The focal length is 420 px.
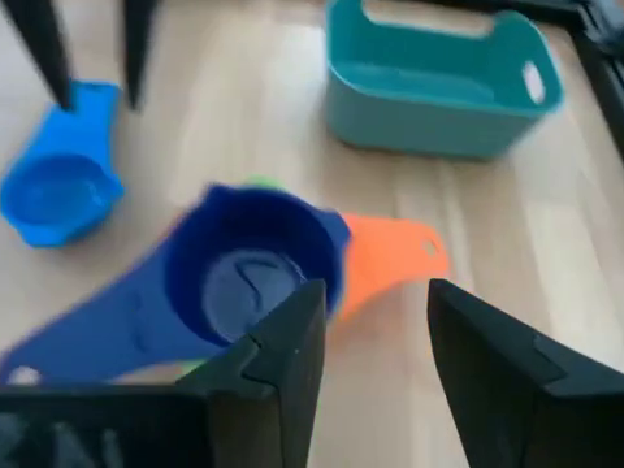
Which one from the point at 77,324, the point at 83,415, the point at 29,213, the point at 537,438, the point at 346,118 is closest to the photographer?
the point at 83,415

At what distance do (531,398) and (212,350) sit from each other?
0.12 meters

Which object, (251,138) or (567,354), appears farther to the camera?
(251,138)

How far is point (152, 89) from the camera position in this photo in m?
0.30

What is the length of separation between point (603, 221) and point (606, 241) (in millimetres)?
17

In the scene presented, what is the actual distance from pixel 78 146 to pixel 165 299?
0.427 feet

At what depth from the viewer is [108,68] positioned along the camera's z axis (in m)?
0.30

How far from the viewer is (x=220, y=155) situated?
27.8cm

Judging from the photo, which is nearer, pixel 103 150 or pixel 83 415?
pixel 83 415

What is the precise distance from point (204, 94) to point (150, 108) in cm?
3.8

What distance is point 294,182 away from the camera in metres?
0.27

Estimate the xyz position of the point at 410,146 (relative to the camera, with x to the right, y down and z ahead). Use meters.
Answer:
(0.068, -0.060, 0.285)

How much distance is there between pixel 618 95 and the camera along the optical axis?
1.103 feet

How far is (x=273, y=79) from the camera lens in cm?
31.7

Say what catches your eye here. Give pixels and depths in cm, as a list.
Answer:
- teal basket [437,79]: 33.5 cm

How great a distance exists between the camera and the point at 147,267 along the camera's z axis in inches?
6.86

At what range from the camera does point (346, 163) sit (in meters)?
0.29

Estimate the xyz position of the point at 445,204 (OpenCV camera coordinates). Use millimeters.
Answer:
(90, -20, 278)
